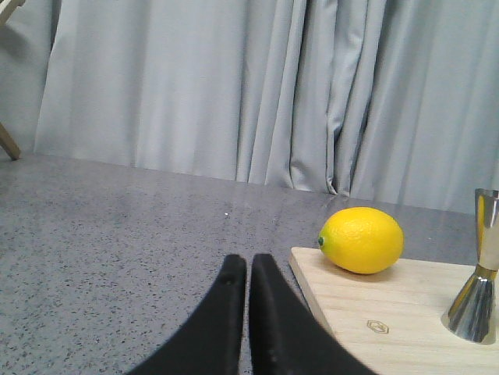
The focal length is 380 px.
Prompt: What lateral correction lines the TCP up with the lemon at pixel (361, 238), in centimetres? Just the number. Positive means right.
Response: +10.8

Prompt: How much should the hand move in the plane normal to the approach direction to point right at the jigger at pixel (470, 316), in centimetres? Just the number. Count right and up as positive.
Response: +17.8, -14.4

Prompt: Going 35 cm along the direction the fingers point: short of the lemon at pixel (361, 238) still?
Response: No.

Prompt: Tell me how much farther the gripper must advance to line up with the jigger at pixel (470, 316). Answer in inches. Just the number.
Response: 5.8

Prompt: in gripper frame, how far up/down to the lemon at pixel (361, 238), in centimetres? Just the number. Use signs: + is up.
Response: -11.4

